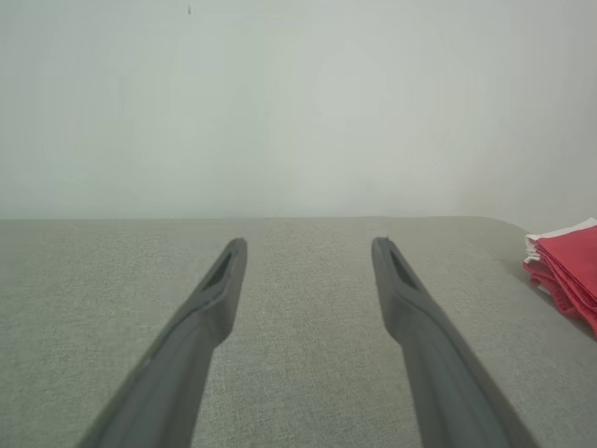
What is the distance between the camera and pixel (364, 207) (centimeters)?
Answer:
71.4
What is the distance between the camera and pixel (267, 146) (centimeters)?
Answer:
58.1
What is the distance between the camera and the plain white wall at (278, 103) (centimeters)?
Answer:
55.4
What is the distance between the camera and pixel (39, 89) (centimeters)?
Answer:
43.3
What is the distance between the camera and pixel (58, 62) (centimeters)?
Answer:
42.8
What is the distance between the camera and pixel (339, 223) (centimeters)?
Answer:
48.2
